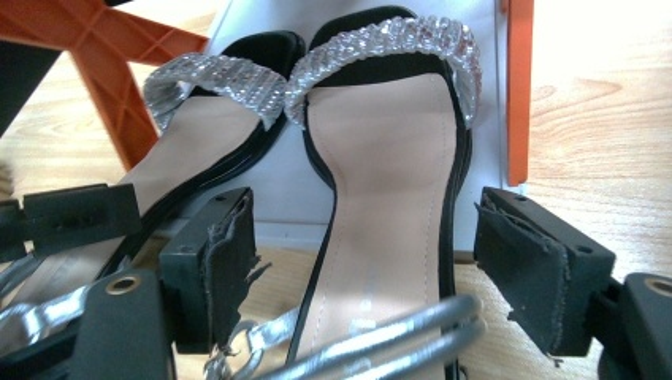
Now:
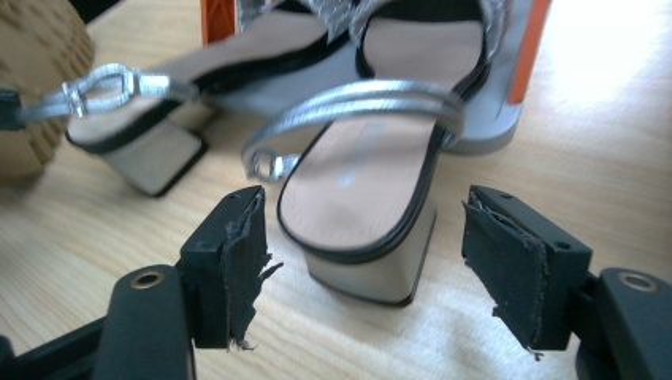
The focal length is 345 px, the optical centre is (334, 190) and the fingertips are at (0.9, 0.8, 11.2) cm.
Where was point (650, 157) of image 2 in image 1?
out of view
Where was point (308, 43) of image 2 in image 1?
[243, 140]
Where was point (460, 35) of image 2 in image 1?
[422, 97]
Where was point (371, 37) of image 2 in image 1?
[316, 118]
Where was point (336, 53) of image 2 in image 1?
[280, 137]
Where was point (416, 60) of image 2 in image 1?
[381, 146]
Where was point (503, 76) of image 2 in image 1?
[490, 139]
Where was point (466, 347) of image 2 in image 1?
out of view
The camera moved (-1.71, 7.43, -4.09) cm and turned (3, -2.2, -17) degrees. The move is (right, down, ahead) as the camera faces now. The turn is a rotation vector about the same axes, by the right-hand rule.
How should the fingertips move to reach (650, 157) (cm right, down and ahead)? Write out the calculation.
In image 1: out of view, so can't triangulate
Estimated depth ≈ 16.0 cm
Right of the camera = (x - centre x) * depth / focal length = (650 - 334) * 16.0 / 345 = 14.7 cm
Down from the camera = (y - centre y) * depth / focal length = (157 - 190) * 16.0 / 345 = -1.5 cm
Offset = (right, down, depth) - fingertips = (14.7, -1.5, 16.0) - (0.9, 0.8, 11.2) = (13.8, -2.3, 4.8) cm
Between the fingers? no
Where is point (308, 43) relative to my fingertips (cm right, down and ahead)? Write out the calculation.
In image 1: (243, 140)
Lens distortion: small
With the camera's turn undone = (243, 140) rotated by (-3, 2.2, 17) degrees = (273, 136)
Parallax in y = 136 - 43 = 93 px
Pixels from centre = 136 - 190 = -54 px
Depth = (focal length * move down - pixels from centre * move ahead) / parallax = (345 * 7.43 - (-54) * (-4.09)) / 93 = (2563.35 - 220.86) / 93 = 2342.49 / 93 = 25.2 cm
Right of the camera = (x - centre x) * depth / focal length = (308 - 334) * 25.2 / 345 = -1.9 cm
Down from the camera = (y - centre y) * depth / focal length = (43 - 190) * 25.2 / 345 = -10.7 cm
Offset = (right, down, depth) - fingertips = (-1.9, -10.7, 25.2) - (0.9, 0.8, 11.2) = (-2.8, -11.5, 14.0) cm
Between the fingers? no
